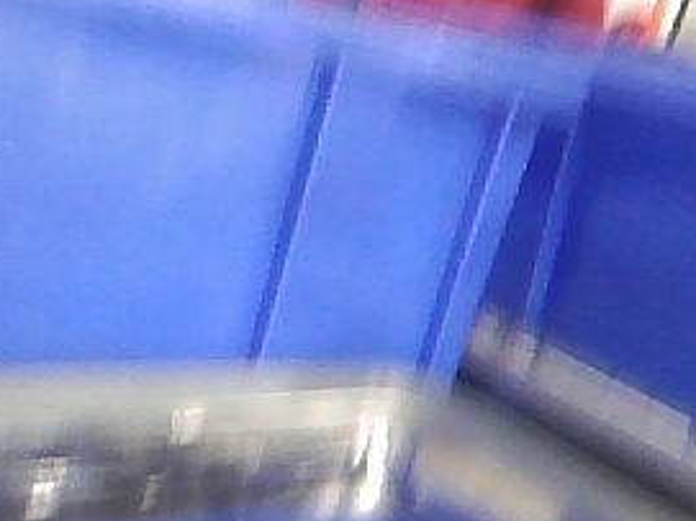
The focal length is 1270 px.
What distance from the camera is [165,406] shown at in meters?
0.47

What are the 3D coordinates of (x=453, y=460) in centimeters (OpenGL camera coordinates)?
(4.3, -8.2, -51.8)

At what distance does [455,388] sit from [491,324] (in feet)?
0.33

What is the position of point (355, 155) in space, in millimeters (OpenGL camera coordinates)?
(3, 45, -552)

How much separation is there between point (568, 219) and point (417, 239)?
0.490 ft

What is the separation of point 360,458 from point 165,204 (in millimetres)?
129

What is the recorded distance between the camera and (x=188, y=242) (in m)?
0.52

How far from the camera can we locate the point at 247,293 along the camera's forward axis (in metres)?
0.55

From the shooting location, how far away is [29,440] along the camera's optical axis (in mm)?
414

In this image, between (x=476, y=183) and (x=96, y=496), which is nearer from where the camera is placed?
(x=96, y=496)

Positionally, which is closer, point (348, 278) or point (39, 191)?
point (39, 191)

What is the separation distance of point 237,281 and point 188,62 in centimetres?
10.2

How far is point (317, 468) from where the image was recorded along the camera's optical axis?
0.49m

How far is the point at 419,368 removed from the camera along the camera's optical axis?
0.63 meters

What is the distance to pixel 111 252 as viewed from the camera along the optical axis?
1.622 ft

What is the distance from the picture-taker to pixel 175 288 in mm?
522

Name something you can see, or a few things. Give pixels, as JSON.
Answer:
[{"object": "shiny inner tray", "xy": [178, 501]}]
